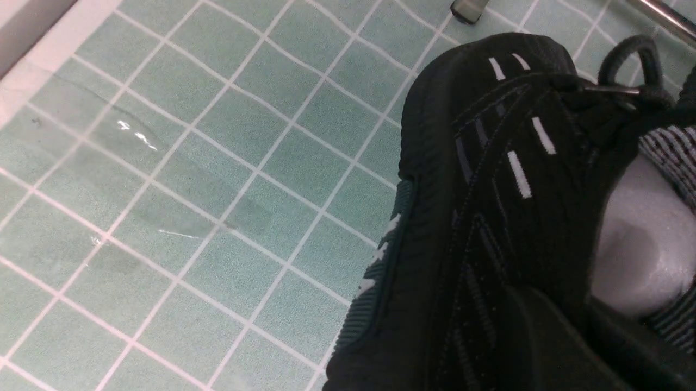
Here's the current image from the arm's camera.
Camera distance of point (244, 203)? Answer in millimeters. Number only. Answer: 305
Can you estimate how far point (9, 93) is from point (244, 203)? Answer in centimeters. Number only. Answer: 15.6
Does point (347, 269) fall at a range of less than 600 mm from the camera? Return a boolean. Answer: true
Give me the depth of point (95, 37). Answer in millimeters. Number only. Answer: 316
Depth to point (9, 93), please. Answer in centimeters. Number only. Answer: 29.8
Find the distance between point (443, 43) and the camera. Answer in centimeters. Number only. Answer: 35.6
